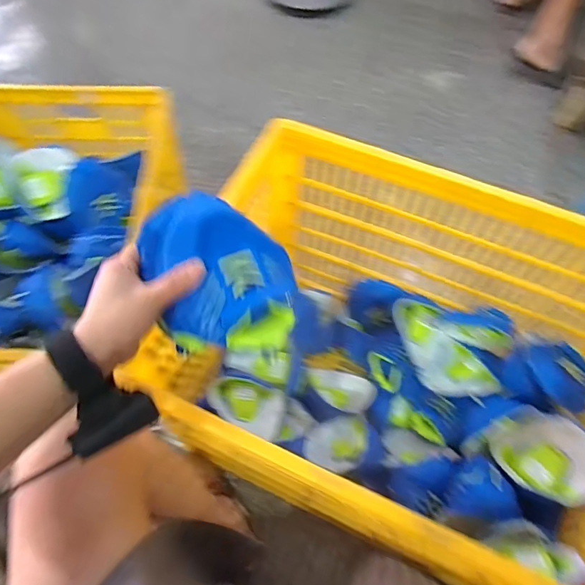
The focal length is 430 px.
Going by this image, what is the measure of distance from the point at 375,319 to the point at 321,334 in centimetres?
12.4

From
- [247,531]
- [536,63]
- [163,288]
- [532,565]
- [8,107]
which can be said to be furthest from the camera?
[536,63]

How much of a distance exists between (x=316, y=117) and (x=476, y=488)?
1.137 meters

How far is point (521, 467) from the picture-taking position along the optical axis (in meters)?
0.666

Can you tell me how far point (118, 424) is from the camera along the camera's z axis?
13.11 inches

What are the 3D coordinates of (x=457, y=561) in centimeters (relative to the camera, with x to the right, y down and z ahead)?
(20.1, 33.1, 50.4)

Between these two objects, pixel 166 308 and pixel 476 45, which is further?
pixel 476 45

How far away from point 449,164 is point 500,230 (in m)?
0.442

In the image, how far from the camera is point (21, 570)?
0.401 metres

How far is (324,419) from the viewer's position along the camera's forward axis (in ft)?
2.685

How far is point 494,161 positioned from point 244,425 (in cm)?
109.4

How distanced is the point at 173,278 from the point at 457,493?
54.3 centimetres

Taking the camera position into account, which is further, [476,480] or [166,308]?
[476,480]

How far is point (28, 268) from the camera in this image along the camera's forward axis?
2.525 ft

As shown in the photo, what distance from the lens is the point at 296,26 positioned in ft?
4.653

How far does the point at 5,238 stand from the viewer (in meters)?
0.752

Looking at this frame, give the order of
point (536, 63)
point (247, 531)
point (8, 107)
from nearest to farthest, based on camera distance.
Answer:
point (247, 531) < point (8, 107) < point (536, 63)

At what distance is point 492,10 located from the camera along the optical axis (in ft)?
5.339

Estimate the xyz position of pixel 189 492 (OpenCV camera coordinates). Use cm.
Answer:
(-14.0, 27.2, 55.5)

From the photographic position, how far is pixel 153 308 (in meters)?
0.349

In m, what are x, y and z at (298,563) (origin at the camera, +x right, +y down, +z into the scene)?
(0.010, 0.479, 0.717)

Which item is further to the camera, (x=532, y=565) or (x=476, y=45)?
(x=476, y=45)

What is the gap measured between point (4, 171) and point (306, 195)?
651 millimetres
